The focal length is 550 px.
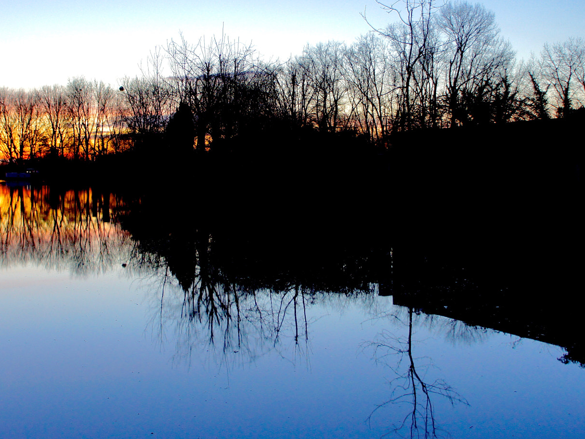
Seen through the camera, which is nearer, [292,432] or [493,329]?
[292,432]

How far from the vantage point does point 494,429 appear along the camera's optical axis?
3594 millimetres

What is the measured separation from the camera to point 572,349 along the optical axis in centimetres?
517

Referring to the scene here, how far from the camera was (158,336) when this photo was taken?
5672 millimetres

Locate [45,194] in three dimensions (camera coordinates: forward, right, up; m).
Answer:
(40.62, -18.07, 1.88)

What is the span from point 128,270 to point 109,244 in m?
3.61

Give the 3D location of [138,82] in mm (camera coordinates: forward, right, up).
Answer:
(33996, -9491, 8449)

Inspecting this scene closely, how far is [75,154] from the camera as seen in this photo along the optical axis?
7404 centimetres

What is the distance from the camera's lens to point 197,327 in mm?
6035

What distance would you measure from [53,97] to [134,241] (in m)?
72.8

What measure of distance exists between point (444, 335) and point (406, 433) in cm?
228

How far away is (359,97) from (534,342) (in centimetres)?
4538

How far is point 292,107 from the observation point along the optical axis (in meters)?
29.2

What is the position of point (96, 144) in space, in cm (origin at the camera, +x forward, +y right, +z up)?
(7038, -2485, 962)

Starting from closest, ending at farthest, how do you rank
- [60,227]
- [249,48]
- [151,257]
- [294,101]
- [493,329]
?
[493,329], [151,257], [60,227], [249,48], [294,101]

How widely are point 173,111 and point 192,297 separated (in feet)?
71.0

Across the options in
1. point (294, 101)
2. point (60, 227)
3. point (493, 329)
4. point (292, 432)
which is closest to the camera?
point (292, 432)

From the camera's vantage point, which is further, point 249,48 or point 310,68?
point 310,68

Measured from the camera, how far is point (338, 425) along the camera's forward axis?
363 cm

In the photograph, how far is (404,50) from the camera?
1960 cm

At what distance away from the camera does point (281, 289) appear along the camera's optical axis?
25.4 ft

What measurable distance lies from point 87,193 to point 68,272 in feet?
116
